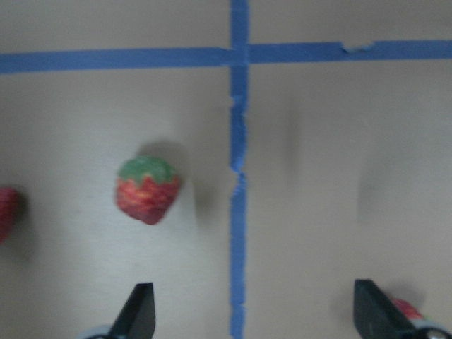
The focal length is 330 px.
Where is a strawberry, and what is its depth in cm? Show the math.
Location: (148, 183)
Edges: (131, 216), (160, 159)
Apparent size = √((160 − 131)² + (216 − 159)²) = 64 px
Actual size ≈ 3.1 cm
Distance from the camera = focal length × actual size ÷ apparent size = 330 × 3.1 ÷ 64 = 16.0 cm
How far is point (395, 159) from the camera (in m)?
0.185
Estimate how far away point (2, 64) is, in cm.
16.7
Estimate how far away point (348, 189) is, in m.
0.189
